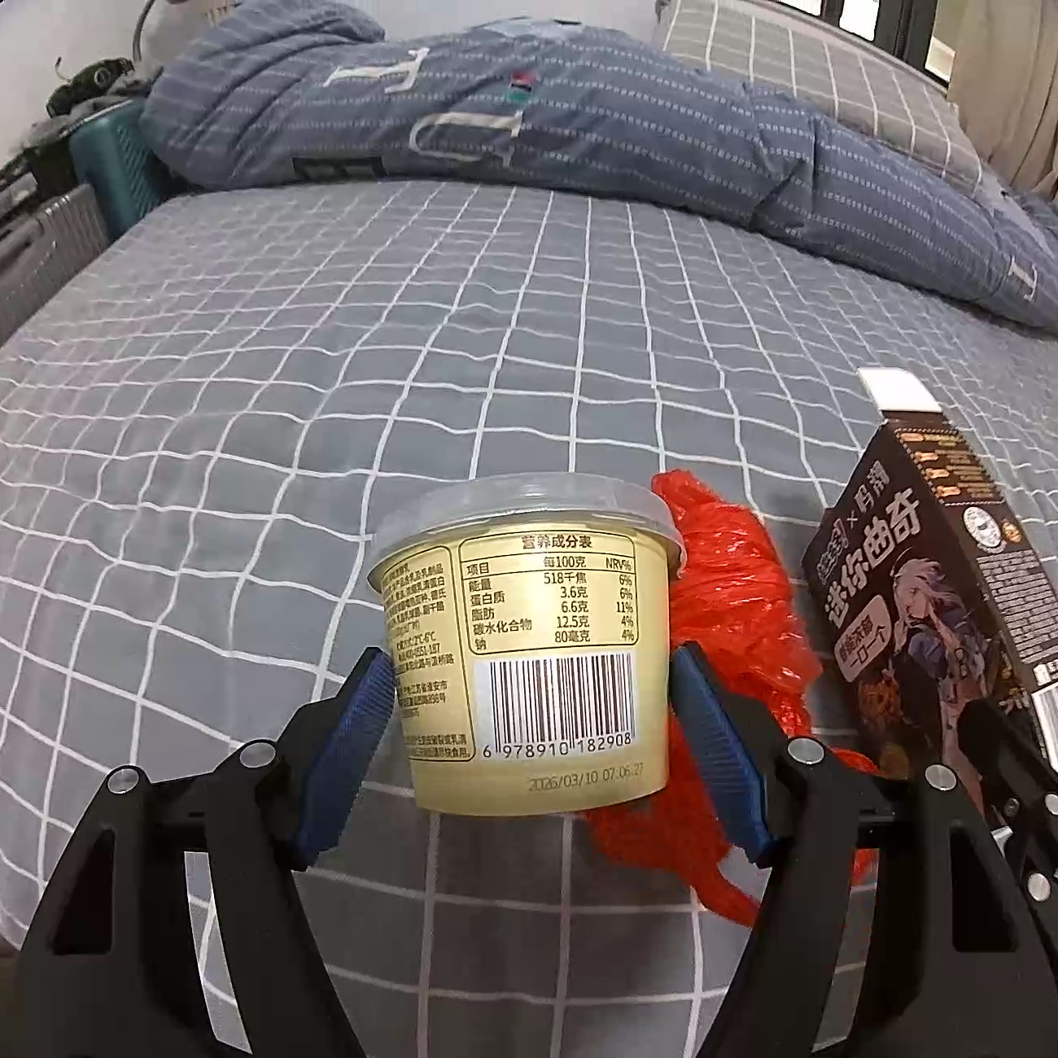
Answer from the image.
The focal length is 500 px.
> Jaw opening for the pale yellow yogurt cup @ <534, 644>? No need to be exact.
Roughly 6 centimetres.
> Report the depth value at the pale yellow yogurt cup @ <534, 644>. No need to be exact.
Roughly 10 centimetres.
